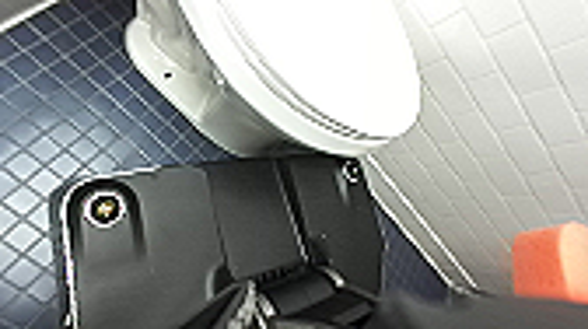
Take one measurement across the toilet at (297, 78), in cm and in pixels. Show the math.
Actual span ≈ 66.2 cm
Opposite edges: (148, 78), (418, 78)
Span in pixels = 418 − 148 = 270 px
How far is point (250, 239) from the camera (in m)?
0.630
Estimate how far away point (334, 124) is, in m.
0.545
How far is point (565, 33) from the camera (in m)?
0.555
